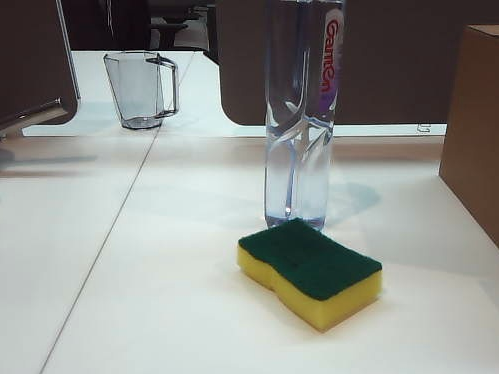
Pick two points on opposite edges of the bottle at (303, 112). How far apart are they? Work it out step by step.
Real size ≈ 6.0 cm
Endpoints: (266, 110), (334, 115)
Apparent size = sqrt((334 - 266)^2 + (115 - 110)^2) = 68 px
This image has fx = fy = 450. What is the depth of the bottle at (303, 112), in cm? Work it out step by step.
Distance from the camera = focal length * real size / apparent size = 450 * 6.0 / 68 = 39.7 cm
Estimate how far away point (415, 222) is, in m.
0.476
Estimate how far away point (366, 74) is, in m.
0.646
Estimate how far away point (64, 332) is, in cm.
32.7
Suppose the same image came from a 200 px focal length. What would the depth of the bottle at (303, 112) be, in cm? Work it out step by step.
Distance from the camera = focal length * real size / apparent size = 200 * 6.0 / 68 = 17.6 cm
